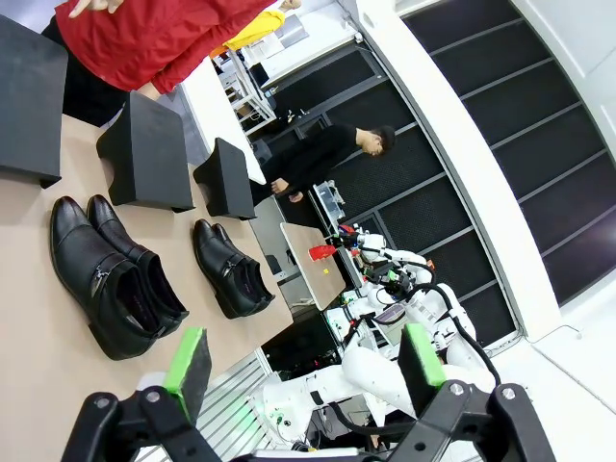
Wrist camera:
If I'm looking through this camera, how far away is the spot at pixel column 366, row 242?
217.5 cm
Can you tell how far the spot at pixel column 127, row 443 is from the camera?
8.6 cm
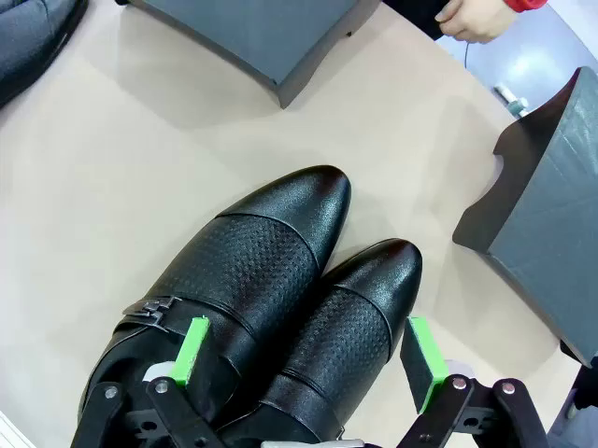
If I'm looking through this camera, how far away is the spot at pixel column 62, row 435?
20.4 cm
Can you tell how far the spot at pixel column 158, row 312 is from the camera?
17.2 cm
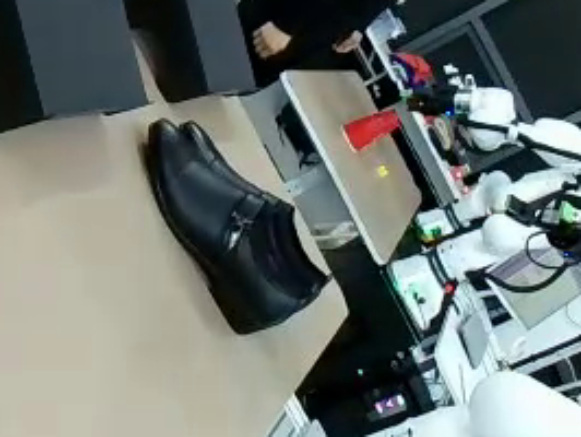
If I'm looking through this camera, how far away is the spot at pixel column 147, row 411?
66.8 cm
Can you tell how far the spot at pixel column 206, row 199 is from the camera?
87.4 cm
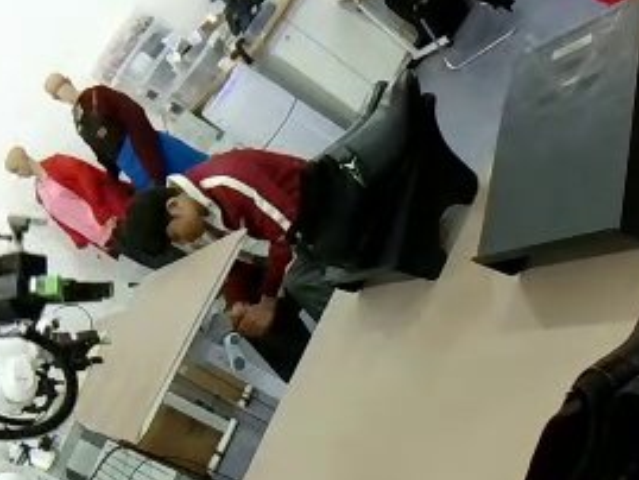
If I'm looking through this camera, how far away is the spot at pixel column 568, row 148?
78.8 cm
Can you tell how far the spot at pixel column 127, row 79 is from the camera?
539.2 cm
